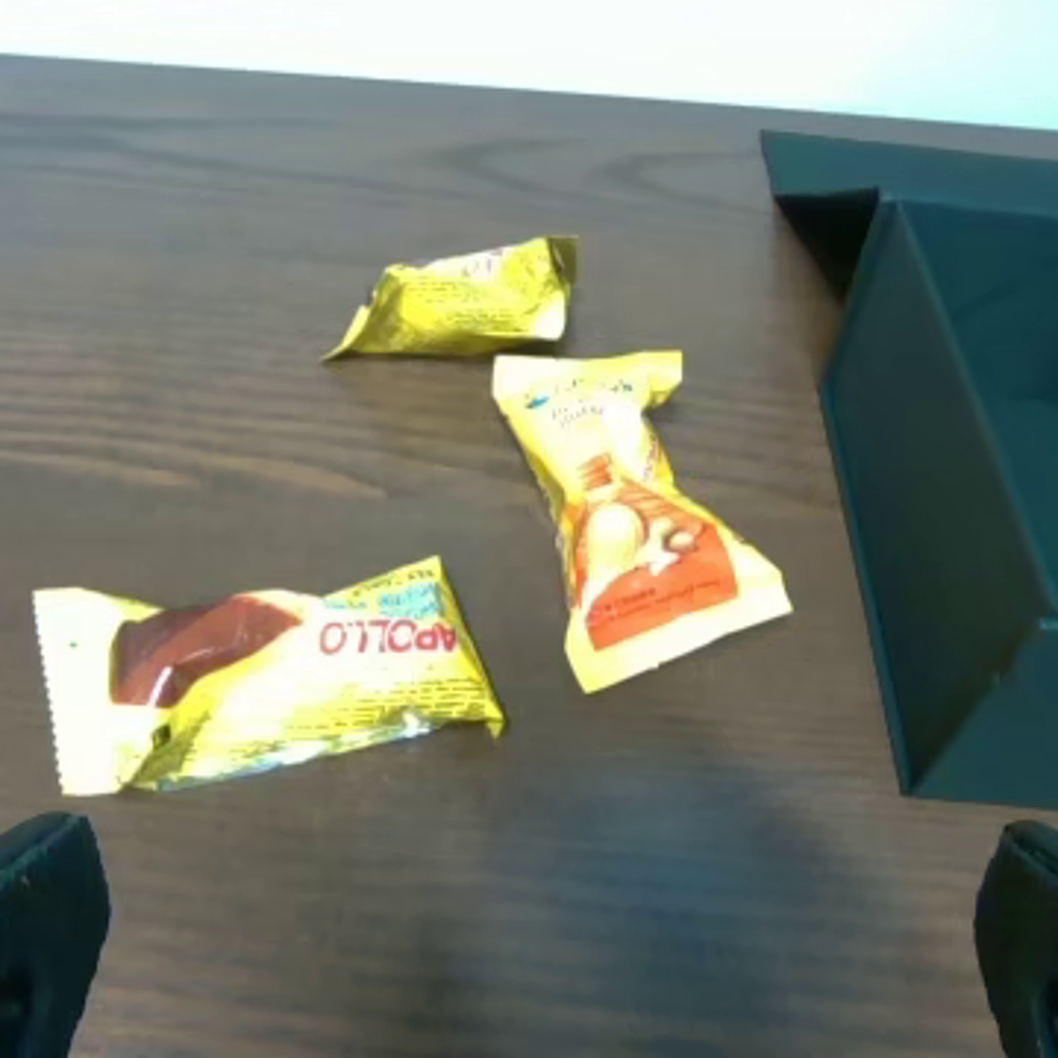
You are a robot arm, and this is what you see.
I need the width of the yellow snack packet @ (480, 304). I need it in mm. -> I'd put it at 37 mm.
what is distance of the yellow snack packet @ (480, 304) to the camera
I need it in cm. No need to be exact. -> 36 cm, roughly.
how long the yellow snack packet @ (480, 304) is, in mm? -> I'd guess 86 mm.
